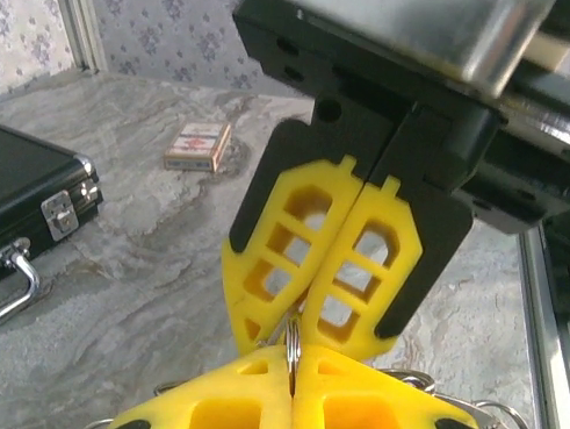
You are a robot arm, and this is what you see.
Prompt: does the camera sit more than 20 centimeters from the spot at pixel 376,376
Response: no

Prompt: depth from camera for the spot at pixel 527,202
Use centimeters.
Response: 13.0 centimeters

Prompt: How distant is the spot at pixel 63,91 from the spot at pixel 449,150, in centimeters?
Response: 72.3 centimeters

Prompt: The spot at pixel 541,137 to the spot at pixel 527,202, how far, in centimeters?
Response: 2.7 centimeters

